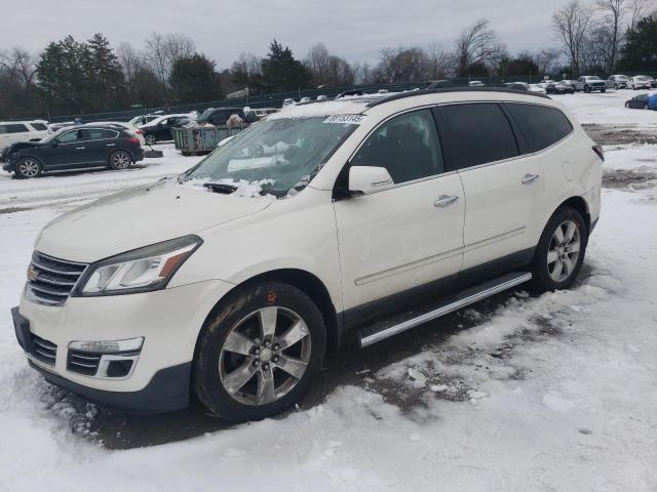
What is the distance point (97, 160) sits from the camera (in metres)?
17.6

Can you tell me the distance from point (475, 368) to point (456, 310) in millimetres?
750

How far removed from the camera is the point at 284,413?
318 centimetres

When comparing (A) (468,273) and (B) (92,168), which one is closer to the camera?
(A) (468,273)

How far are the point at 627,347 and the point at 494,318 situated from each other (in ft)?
3.25

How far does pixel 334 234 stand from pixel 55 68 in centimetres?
7383

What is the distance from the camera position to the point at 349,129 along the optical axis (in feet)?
11.7

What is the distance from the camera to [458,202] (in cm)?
382

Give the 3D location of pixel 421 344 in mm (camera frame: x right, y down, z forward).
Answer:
(698, 744, 4055)

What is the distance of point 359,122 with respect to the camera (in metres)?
3.58

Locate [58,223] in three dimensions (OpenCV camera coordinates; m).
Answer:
(-1.71, -0.14, 3.42)

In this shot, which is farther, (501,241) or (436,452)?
(501,241)

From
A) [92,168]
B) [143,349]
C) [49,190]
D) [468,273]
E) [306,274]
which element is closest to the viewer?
[143,349]

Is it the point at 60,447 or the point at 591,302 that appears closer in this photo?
the point at 60,447

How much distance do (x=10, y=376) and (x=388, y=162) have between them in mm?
2920

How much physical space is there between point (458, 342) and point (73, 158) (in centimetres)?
1639

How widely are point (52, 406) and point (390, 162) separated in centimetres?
265

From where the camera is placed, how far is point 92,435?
3.06 m

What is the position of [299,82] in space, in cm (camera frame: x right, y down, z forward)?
(-375, -2100, 6925)

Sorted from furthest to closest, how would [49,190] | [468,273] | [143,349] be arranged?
[49,190] > [468,273] > [143,349]

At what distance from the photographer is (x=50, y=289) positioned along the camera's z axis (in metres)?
2.94

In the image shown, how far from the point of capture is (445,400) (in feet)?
10.8

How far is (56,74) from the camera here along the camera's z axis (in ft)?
215
